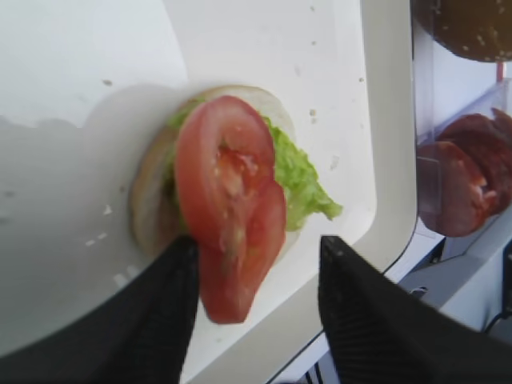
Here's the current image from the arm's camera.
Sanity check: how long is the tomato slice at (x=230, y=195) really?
around 6.6 centimeters
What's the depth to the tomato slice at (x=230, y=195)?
around 12.0 centimeters
